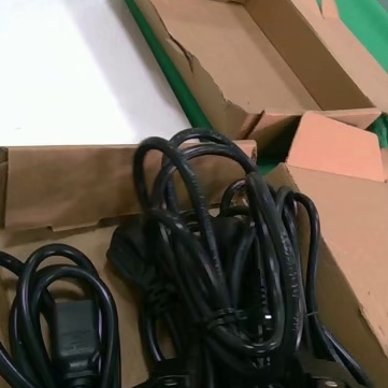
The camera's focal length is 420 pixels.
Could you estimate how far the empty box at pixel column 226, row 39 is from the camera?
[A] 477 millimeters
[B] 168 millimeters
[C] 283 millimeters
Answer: A
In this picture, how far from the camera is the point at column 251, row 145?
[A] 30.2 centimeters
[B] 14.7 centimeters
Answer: A
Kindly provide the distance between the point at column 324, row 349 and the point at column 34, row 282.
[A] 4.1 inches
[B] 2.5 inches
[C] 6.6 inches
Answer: C
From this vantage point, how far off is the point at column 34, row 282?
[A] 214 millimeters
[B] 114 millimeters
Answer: A
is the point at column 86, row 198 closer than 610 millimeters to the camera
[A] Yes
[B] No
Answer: A
